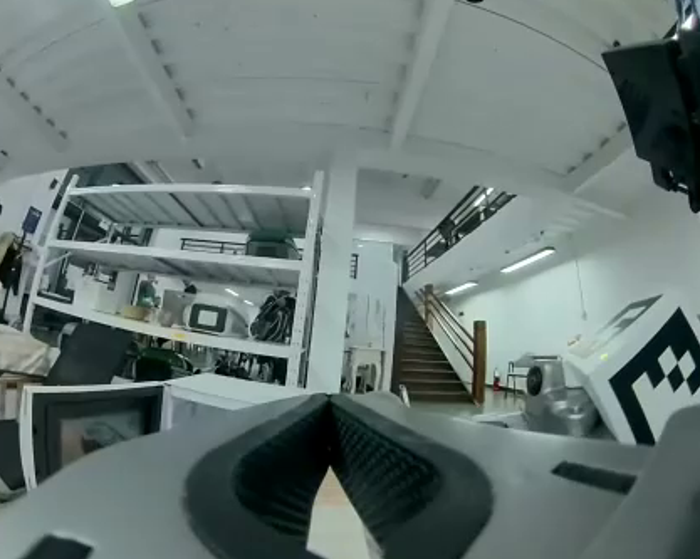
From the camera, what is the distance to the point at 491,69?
4.401 feet

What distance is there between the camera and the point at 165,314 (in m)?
1.304

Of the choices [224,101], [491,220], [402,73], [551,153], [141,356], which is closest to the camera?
[141,356]

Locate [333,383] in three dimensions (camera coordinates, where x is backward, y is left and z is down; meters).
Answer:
(-1.496, 0.097, 0.643)

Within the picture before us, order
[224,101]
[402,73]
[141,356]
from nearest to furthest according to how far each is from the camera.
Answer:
[141,356]
[402,73]
[224,101]

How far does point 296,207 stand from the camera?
1471 millimetres

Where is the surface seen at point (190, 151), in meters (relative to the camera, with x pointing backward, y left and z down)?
(-1.916, 1.455, -1.186)

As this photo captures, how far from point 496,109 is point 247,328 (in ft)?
7.989

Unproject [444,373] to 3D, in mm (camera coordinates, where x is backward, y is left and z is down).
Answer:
(-3816, -1502, 1489)

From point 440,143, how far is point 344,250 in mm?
1405

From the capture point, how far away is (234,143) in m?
1.915

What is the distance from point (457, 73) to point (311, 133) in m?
1.252

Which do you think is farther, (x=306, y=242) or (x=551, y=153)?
(x=551, y=153)

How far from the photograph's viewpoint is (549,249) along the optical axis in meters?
3.134

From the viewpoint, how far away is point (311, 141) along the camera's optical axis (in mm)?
1981

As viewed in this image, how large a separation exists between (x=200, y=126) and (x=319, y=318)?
2101mm

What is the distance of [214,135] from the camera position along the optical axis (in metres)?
1.917

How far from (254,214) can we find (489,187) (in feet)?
6.991

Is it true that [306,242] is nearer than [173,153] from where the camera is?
Yes

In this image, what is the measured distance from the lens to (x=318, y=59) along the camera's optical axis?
4.564 feet

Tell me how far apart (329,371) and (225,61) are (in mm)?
2282

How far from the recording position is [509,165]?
7.017ft

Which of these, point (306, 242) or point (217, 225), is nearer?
point (306, 242)
